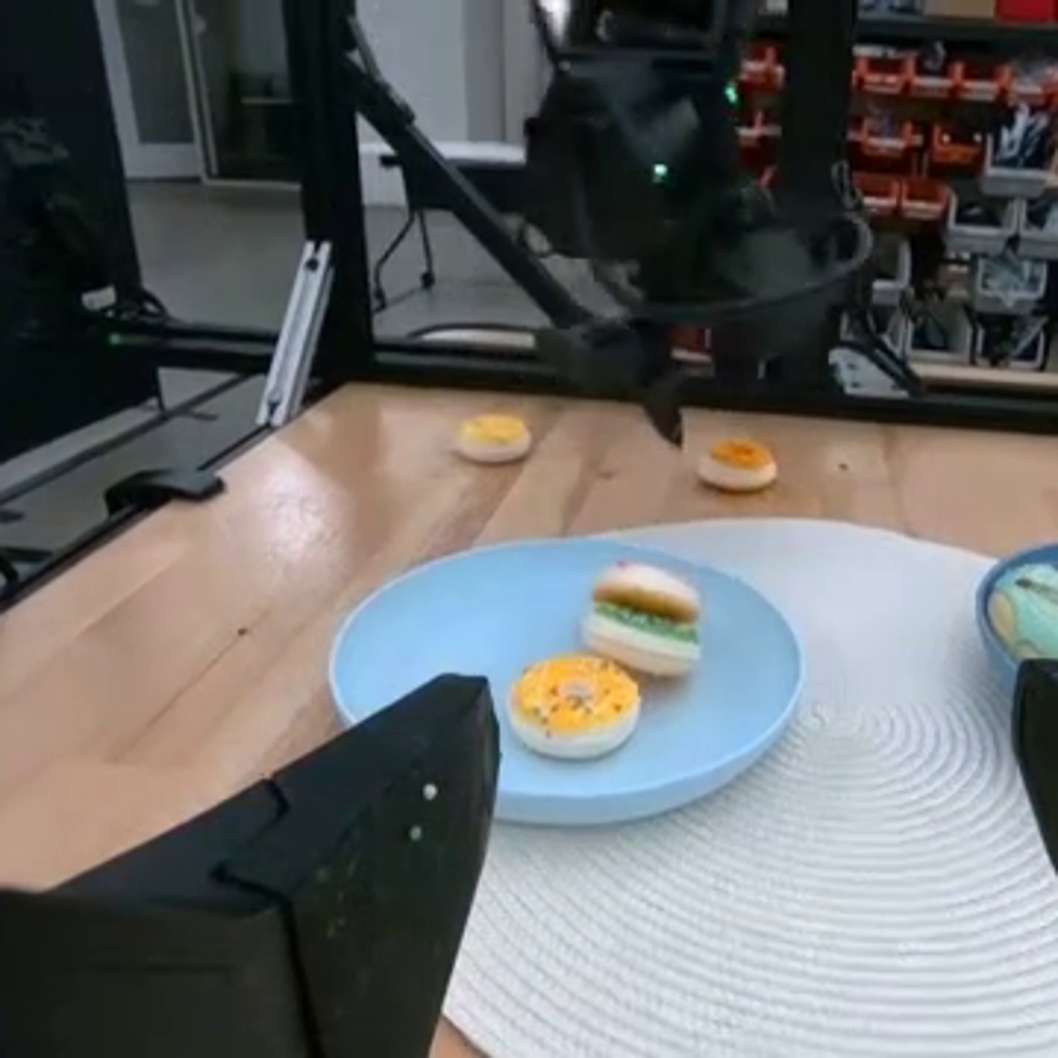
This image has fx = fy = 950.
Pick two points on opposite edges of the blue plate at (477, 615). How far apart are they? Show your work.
Real size ≈ 17.7 cm
Edges: (330, 683), (800, 683)
Size in pixels = 800 − 330 = 470 px
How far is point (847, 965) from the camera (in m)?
0.268
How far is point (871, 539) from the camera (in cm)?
52.9
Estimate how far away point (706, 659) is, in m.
0.400
